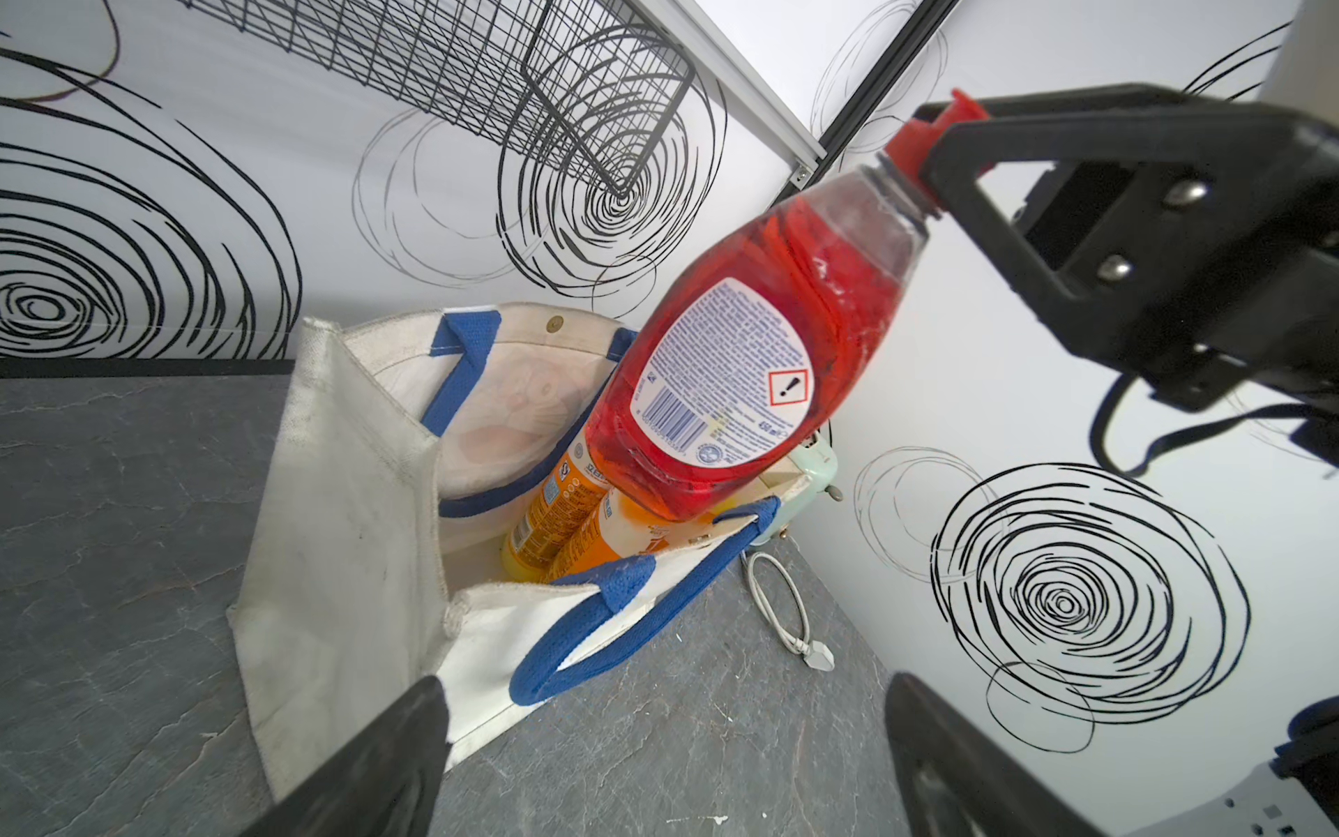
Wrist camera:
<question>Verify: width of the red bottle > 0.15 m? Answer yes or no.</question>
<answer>no</answer>
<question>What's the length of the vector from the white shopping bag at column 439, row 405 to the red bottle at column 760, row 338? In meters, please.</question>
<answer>The distance is about 0.200 m.</answer>
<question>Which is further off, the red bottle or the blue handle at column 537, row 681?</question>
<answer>The more distant is the blue handle.</answer>
